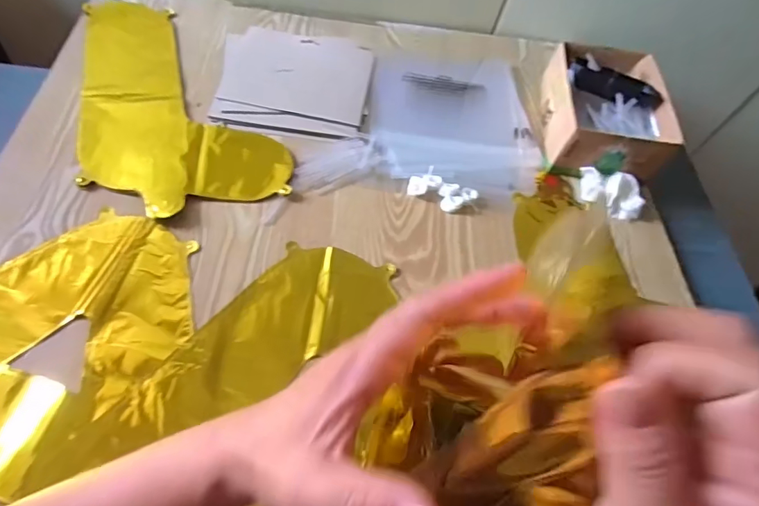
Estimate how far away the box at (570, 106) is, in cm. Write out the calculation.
Endpoints: (541, 118), (678, 119)
True size ≈ 18.1 cm
Size in pixels = √((678 - 541)² + (119 - 118)²) = 137 px
Focal length ≈ 460 px
Distance from the camera = focal length · true size / size in pixels = 460 · 18.1 / 137 = 60.8 cm
